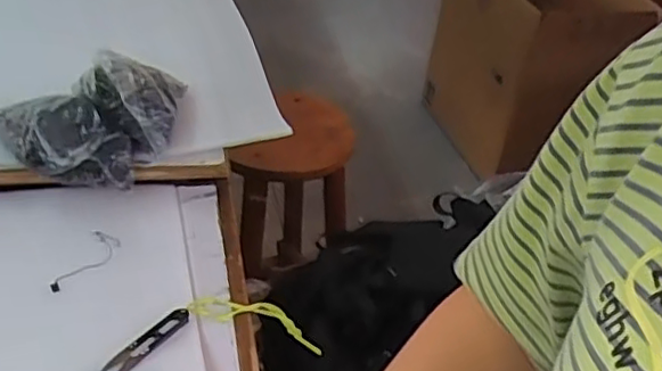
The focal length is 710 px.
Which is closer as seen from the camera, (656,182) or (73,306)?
(656,182)

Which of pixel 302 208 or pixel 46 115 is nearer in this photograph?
pixel 46 115

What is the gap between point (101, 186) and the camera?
790 millimetres

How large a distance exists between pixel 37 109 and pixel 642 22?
194.2cm

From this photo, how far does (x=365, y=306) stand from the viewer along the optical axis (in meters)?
0.903

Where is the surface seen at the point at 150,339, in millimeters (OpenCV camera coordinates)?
(-166, 142, 648)

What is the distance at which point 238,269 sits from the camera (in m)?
0.771

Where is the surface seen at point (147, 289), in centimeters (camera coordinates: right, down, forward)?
(-19.5, 11.1, 74.8)

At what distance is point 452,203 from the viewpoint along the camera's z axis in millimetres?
1072

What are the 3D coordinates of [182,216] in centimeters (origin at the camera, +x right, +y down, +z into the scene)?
(-17.2, 3.6, 81.9)

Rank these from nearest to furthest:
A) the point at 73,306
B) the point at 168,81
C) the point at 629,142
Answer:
1. the point at 629,142
2. the point at 73,306
3. the point at 168,81

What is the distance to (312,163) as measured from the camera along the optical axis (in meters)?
1.236

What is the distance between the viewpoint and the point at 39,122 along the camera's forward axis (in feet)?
2.427

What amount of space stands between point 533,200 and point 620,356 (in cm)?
13.0

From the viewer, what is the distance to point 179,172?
838 millimetres

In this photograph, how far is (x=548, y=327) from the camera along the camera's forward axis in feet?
1.104

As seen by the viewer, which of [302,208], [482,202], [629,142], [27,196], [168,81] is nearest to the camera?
[629,142]

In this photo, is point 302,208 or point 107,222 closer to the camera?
point 107,222

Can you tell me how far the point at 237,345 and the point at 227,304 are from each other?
0.049 metres

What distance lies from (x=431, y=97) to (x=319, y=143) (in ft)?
4.866

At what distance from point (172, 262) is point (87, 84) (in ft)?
0.746

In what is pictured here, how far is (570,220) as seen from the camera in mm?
294

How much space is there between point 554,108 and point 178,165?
1.575 m
